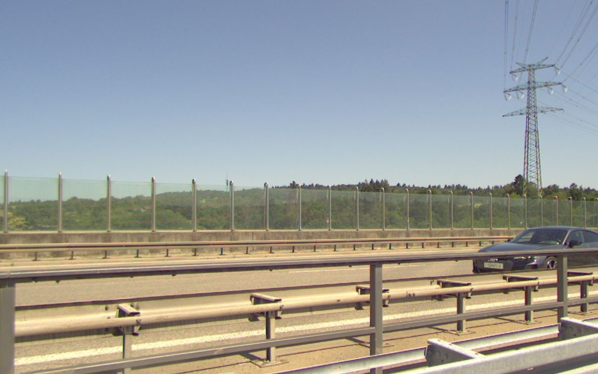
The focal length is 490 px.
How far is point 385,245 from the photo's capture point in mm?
28553

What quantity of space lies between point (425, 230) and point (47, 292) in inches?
1003

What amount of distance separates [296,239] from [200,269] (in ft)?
36.3

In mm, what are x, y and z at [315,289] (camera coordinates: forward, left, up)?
(10449, -358, -2130)

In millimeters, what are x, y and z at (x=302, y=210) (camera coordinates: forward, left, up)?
(27488, -200, -1296)

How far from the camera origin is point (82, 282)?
9.69 m

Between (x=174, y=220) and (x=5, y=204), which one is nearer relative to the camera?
(x=5, y=204)

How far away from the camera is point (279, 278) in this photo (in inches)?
496

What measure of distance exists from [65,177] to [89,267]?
42.6 feet

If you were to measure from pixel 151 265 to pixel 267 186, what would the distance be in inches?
426

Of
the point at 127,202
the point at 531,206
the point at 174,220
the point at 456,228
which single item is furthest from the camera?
the point at 127,202

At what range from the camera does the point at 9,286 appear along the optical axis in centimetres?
913

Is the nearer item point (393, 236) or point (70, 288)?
point (70, 288)

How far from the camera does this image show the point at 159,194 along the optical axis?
2339 cm

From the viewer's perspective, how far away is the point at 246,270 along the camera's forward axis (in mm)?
14785

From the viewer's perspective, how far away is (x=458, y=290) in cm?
626

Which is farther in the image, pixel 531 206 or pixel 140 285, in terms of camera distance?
pixel 531 206

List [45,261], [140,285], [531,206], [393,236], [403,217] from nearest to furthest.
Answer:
1. [45,261]
2. [140,285]
3. [393,236]
4. [403,217]
5. [531,206]

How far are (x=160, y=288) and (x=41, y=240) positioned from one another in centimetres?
264

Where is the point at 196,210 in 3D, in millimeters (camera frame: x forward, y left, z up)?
(24170, 5056, -1162)

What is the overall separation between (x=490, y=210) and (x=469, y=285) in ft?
104

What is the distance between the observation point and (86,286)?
9.85 m

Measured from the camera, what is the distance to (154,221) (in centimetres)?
2337
